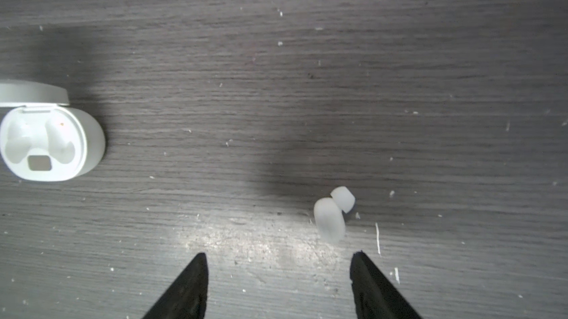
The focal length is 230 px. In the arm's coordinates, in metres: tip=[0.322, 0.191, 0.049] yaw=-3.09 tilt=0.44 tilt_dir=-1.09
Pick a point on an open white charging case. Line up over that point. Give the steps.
Open white charging case: at (48, 144)
Going straight down, the gripper lands at: (292, 223)
Offset right in the picture ≈ -0.132 m
Offset up in the picture ≈ 0.044 m
Picture right, in the arm's axes = (cos(yaw), sin(yaw)) = (cos(-3.09), sin(-3.09)) = (-0.999, -0.052)
Picture up, in the arm's axes = (-sin(yaw), cos(yaw)) = (0.052, -0.999)
Move = offset right * picture right + offset up * picture up = -0.132 * (-0.999, -0.052) + 0.044 * (0.052, -0.999) = (0.134, -0.037) m
New position = tip + move = (0.322, 0.191) + (0.134, -0.037) = (0.456, 0.154) m
Distance to move = sqrt(0.134^2 + (-0.037)^2) = 0.139 m
Lined up to begin with (within 0.02 m)? 0.139 >= 0.02, so no
